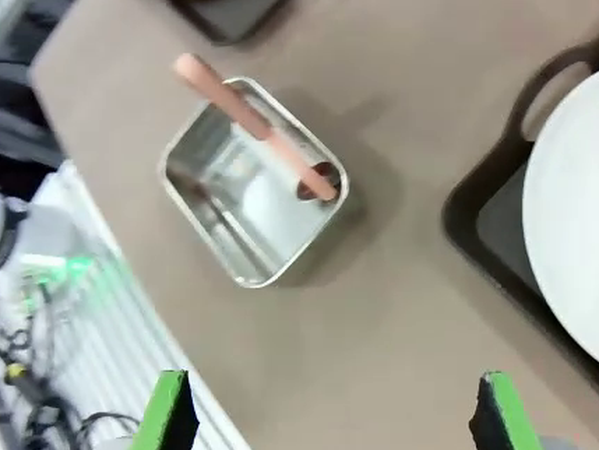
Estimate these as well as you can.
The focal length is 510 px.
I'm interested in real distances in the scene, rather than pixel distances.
The vector from the point at <193, 185> to the point at <205, 330> has a length of 0.143 m.
The distance from the camera to the point at <205, 330> is 0.478 m.
Measured point to point, the point at <99, 42> and the point at <274, 143> are 0.460 m apart.
Along the camera's viewing axis, the point at <193, 185> is 0.500 m out.
As the crow flies, the point at <348, 108> to the point at <73, 380> is 0.651 m.
The depth of the point at <348, 108> is 0.455 m.
Between the point at <73, 380> and the point at <274, 143>, the lens is nearest to the point at <274, 143>.
